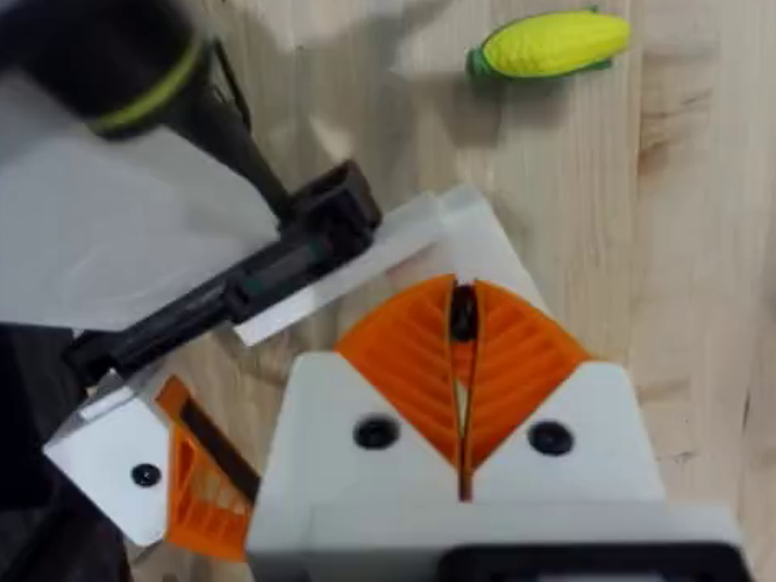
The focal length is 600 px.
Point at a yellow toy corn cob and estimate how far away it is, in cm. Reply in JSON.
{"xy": [552, 43], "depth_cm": 32.3}
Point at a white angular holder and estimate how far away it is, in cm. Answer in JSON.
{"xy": [447, 230], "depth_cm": 18.9}
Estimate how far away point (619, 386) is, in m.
0.15
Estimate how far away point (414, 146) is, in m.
0.36
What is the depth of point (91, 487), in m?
0.21
